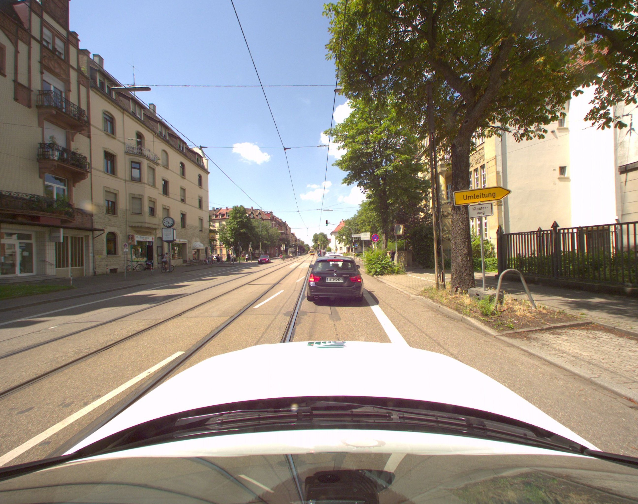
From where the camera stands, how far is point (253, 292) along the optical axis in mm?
9371

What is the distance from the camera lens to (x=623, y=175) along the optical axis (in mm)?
10966

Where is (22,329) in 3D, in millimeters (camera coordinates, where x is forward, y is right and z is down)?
(5455, -6879, 1775)

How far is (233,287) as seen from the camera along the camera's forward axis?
11.4 m

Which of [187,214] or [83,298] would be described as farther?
[187,214]

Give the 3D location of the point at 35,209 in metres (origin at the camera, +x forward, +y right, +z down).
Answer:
(14.41, -17.38, -2.43)

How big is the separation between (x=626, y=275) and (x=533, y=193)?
15.3m

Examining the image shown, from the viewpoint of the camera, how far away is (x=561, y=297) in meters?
6.57

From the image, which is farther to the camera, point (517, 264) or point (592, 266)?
point (517, 264)

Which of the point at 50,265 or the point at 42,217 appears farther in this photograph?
the point at 50,265

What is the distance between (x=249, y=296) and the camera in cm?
858

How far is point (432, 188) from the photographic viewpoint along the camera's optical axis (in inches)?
324

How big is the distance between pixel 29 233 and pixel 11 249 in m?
2.05

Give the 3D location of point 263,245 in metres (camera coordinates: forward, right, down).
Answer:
(75.87, -18.99, -1.71)

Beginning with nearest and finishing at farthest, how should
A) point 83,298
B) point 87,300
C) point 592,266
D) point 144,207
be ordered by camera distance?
point 592,266, point 87,300, point 83,298, point 144,207

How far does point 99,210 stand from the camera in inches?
774

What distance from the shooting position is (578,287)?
24.9 feet

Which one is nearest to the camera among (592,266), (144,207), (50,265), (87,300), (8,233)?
(592,266)

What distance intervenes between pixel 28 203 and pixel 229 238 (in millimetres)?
41557

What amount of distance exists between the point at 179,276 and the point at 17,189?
10380 millimetres

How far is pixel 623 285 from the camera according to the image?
7.53 m

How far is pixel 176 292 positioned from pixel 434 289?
33.8ft

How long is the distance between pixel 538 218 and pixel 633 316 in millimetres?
17901
